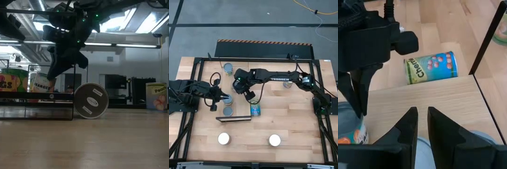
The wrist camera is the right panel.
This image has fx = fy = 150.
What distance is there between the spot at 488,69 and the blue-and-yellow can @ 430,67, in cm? My estimate is 15.1 cm.
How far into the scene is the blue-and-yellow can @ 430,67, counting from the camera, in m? Somewhere near 0.291 m.
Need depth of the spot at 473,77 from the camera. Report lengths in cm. Maybe 29.4 cm.
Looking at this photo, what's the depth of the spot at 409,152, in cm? About 4.9 cm.
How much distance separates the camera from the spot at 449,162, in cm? Roughly 6.6 cm from the viewpoint.
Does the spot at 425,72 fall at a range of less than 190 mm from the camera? No.
